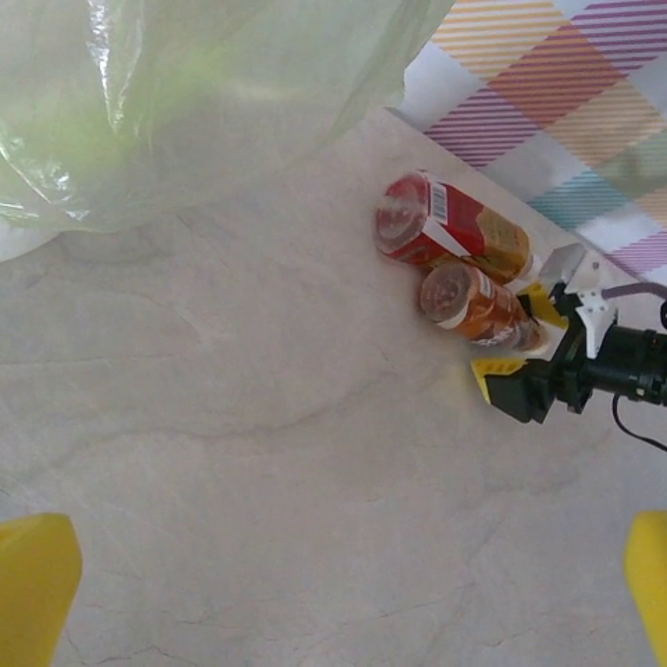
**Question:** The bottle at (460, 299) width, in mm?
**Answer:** 54 mm

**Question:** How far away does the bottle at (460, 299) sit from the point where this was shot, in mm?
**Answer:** 450 mm

